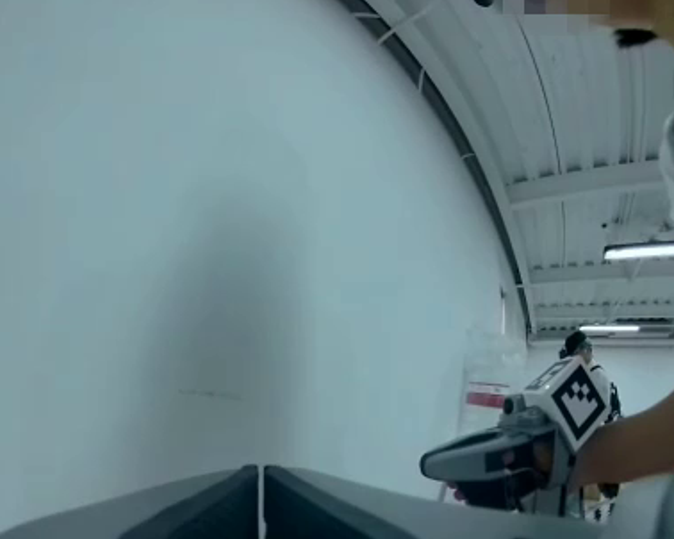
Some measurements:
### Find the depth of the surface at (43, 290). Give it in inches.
7.1 inches

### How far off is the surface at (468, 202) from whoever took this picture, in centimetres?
169.1 centimetres

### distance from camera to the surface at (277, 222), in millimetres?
463 millimetres

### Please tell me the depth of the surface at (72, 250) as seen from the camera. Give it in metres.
0.214 metres

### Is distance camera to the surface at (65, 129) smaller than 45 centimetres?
Yes

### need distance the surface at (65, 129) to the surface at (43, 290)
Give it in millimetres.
218 millimetres

